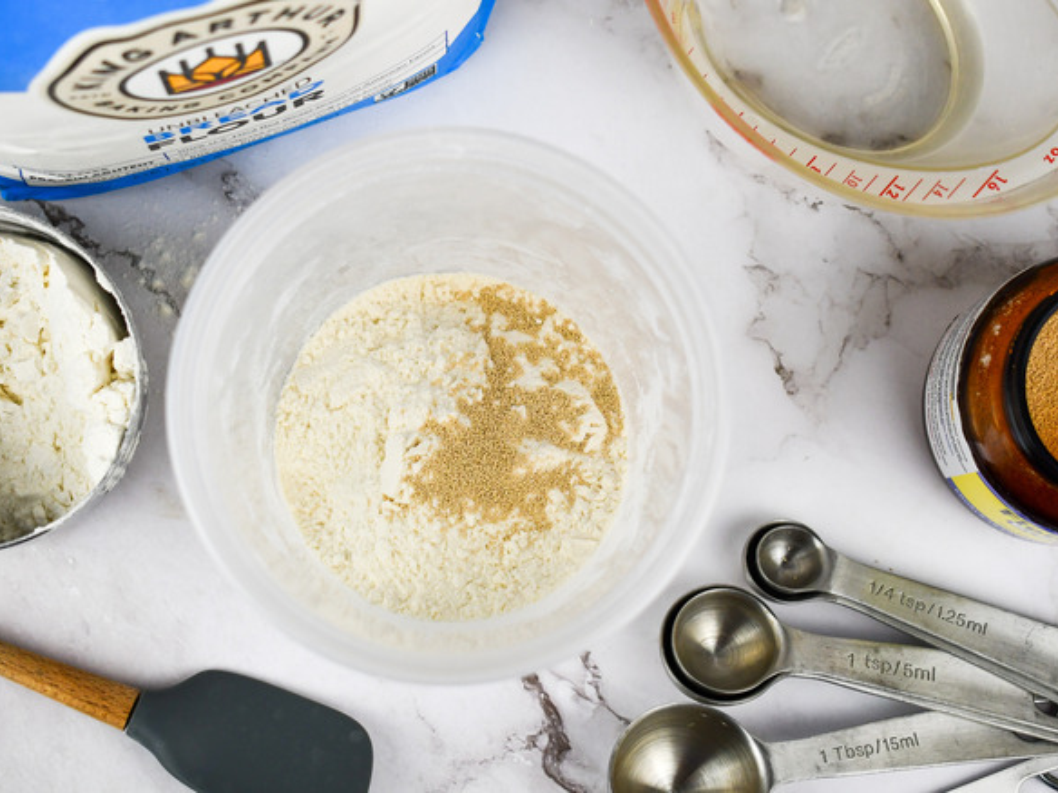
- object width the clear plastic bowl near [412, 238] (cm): 14.8
